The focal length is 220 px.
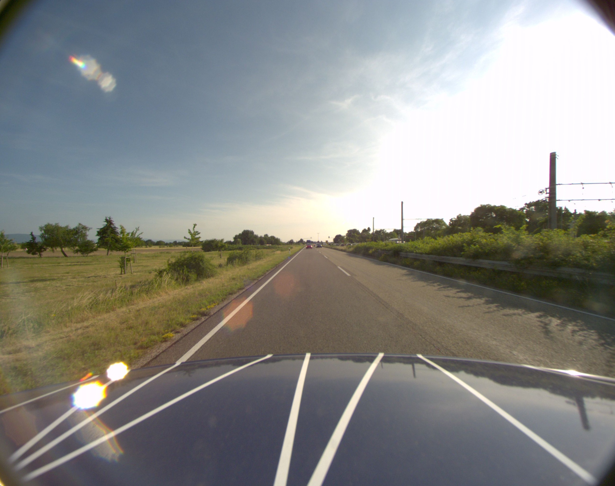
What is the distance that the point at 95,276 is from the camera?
17.5 m

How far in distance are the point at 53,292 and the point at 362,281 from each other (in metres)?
16.6

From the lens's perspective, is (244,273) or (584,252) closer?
(584,252)

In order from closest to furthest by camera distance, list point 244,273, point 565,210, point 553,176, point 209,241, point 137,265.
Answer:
point 244,273 < point 553,176 < point 137,265 < point 565,210 < point 209,241

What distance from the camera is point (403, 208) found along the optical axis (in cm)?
5003

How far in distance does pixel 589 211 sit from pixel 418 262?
142ft

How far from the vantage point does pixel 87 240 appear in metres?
48.4

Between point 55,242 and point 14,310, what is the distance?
56.5 meters

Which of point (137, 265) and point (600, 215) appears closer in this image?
point (137, 265)

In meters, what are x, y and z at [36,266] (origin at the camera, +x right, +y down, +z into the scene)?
(-34.82, 2.64, 27.64)

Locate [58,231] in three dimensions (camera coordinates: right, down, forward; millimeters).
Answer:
(-52333, -2971, 45076)

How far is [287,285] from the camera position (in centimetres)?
860

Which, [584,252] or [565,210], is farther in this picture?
[565,210]

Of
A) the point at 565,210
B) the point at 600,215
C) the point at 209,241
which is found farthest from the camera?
the point at 209,241

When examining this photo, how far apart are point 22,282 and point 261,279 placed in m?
18.4

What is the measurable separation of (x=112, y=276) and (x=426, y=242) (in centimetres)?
2422

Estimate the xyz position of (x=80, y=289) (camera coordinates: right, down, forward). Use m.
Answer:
(-13.32, 2.58, 12.61)

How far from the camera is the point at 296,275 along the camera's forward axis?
11331 millimetres

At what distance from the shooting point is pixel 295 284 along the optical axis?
8.95 m

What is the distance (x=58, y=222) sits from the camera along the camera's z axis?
47.5 meters

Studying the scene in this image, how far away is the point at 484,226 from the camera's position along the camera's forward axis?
39.3 m

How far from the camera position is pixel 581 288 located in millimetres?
5058

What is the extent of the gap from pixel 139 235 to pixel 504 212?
195 ft
